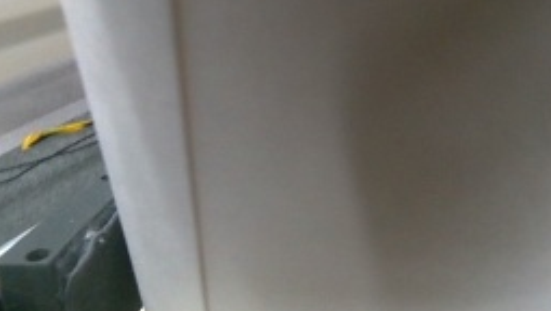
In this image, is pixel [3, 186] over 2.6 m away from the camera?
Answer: No.
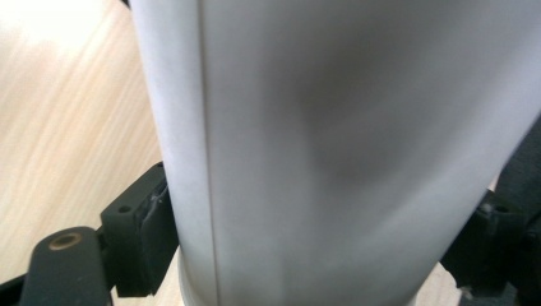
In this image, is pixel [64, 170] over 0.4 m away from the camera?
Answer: No.
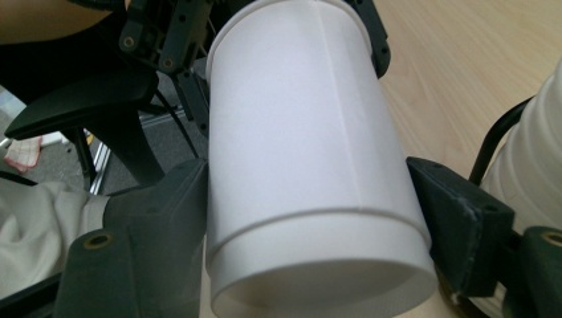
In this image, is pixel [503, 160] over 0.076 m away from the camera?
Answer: Yes.
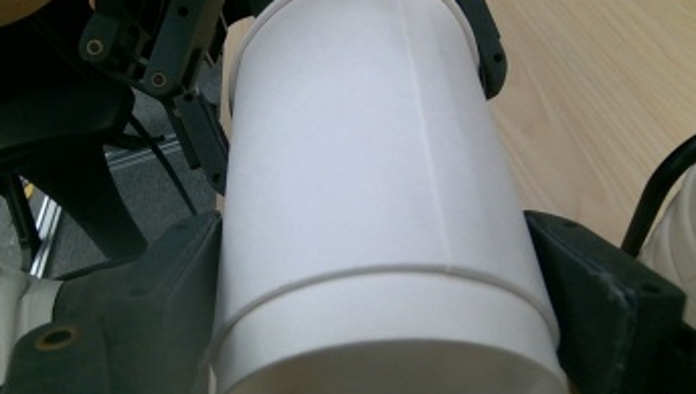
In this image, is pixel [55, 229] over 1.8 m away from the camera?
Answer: No.
